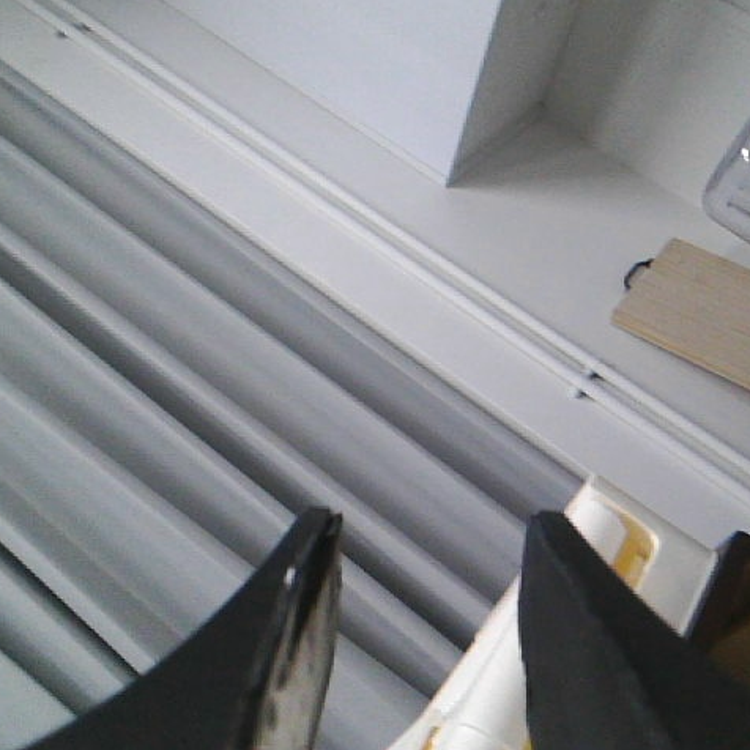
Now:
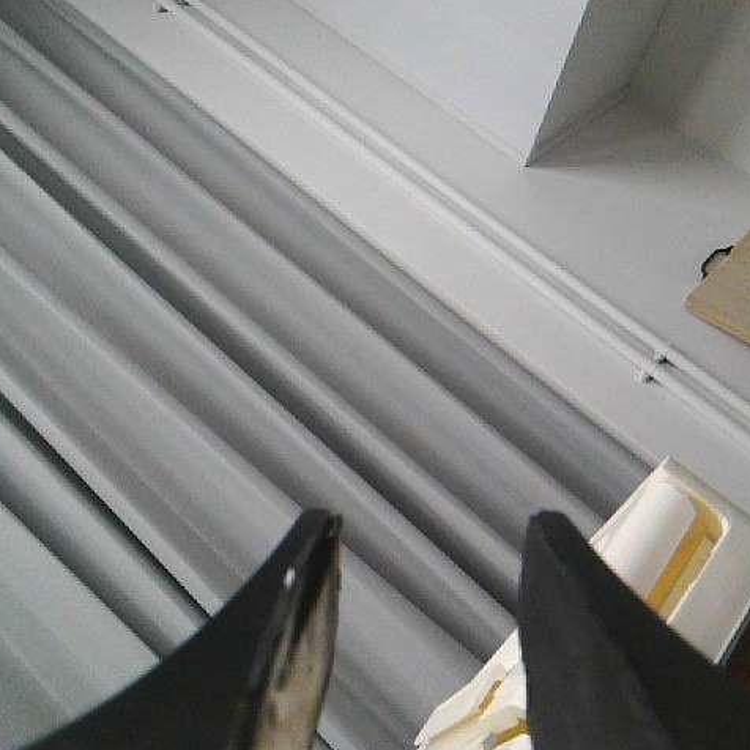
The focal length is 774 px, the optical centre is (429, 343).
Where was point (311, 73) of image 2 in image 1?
[223, 102]
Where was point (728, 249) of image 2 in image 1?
[649, 262]
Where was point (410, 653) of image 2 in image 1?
[353, 696]
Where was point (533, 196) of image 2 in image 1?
[456, 217]
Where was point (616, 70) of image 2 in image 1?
[529, 90]
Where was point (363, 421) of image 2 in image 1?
[293, 456]
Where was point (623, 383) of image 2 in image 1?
[557, 401]
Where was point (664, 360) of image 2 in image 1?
[594, 374]
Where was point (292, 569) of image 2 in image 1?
on the gripper
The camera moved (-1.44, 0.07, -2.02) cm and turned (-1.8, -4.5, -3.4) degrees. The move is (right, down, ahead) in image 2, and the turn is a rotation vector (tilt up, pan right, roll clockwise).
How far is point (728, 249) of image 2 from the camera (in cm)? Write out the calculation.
Same point in image 1: (649, 262)
Lens distortion: small
Corrected for the turn = (649, 262) rotated by (1.8, 4.5, 3.4) degrees = (723, 250)
Disparity in x = 723 − 728 = -5 px, too small to triangulate
Depth ≈ 133.8 cm
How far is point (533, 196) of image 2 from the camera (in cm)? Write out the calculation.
Same point in image 1: (456, 217)
Lens distortion: small
Corrected for the turn = (456, 217) rotated by (1.8, 4.5, 3.4) degrees = (526, 195)
Disparity in x = 526 − 533 = -7 px, too small to triangulate
Depth ≈ 137.7 cm
